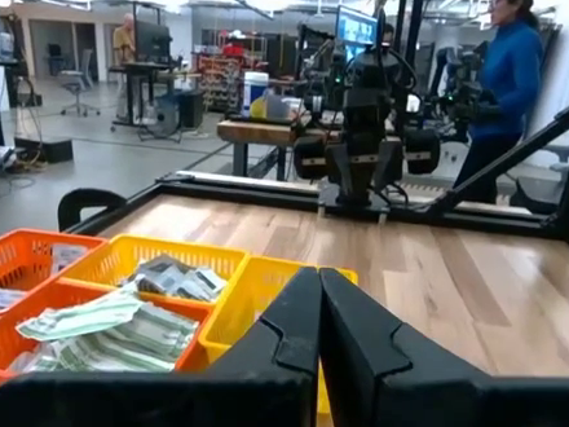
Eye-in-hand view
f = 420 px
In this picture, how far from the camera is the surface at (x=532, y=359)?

377 mm.

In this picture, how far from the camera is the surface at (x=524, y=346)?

395 mm.

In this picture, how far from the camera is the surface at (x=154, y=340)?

296 mm.

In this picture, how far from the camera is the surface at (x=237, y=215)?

670 mm.

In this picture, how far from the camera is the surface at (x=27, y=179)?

3109 mm.

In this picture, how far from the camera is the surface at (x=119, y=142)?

3830 mm.

